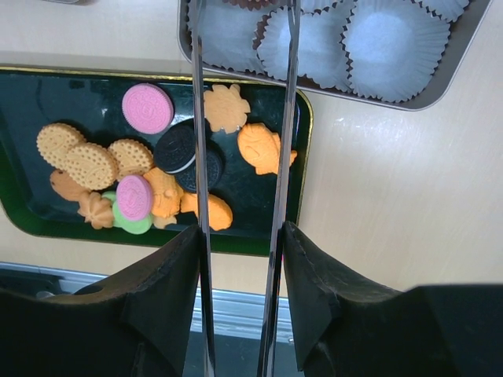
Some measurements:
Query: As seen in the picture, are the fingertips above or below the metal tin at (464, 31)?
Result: In the picture, the fingertips are below the metal tin at (464, 31).
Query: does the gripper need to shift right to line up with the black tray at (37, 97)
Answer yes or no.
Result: no
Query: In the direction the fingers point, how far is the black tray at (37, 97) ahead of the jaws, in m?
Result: Close to 0.169 m.
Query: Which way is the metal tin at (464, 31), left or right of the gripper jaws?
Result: Should be right.
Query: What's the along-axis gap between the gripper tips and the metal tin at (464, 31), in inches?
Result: Approx. 5.0 in.
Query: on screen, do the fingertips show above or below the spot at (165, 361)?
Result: The fingertips appear above the spot at (165, 361) in the 2D image.
